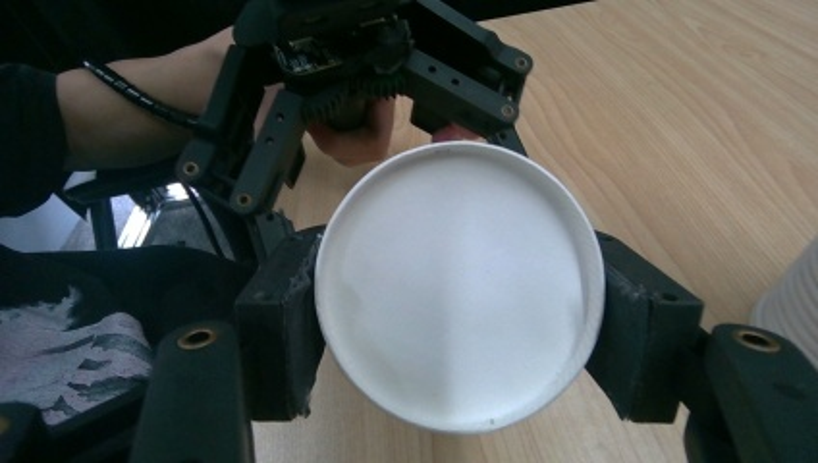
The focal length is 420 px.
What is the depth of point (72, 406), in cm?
22.3
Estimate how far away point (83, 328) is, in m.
0.26
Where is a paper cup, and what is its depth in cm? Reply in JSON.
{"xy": [462, 276], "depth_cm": 8.3}
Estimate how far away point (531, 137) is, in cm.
31.0
